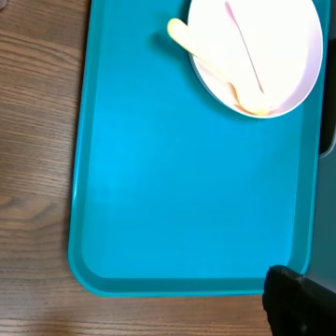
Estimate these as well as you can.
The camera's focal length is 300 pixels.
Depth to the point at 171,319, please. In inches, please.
14
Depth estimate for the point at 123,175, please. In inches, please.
13
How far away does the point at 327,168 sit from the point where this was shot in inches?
16
